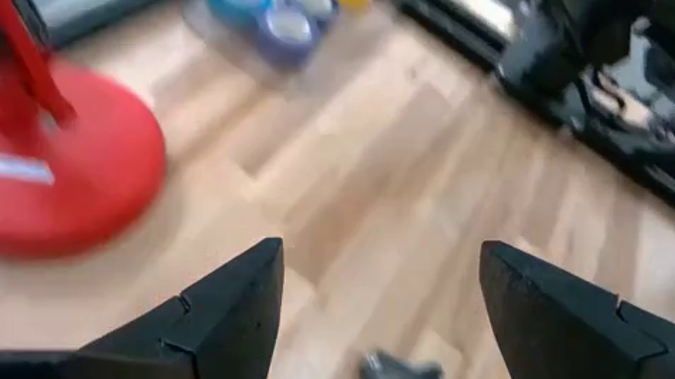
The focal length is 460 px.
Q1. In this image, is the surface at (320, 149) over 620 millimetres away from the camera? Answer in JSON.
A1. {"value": false}

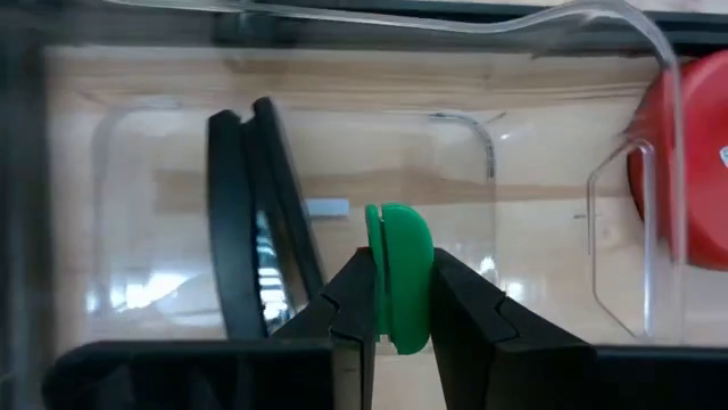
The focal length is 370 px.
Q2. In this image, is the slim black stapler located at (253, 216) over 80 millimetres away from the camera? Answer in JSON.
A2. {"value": true}

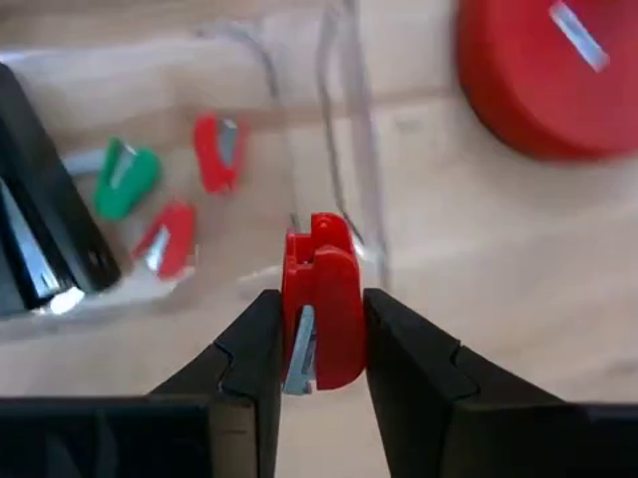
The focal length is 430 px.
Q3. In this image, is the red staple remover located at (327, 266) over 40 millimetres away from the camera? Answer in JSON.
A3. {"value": true}

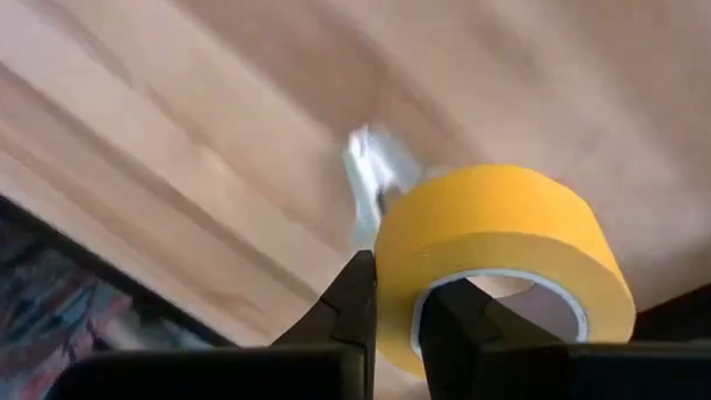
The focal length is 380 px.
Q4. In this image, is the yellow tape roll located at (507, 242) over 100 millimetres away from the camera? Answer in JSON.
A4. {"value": false}

